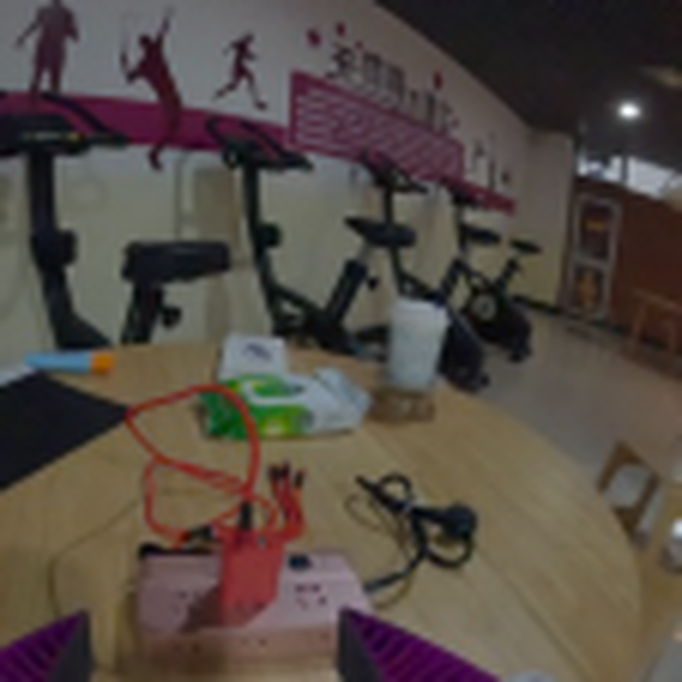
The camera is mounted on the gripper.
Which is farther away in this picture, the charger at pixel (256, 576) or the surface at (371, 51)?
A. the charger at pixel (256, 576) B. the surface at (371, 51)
B
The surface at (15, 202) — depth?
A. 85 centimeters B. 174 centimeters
B
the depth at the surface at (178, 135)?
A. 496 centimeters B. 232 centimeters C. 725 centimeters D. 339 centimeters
B
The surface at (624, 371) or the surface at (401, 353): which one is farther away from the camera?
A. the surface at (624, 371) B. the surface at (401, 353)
A
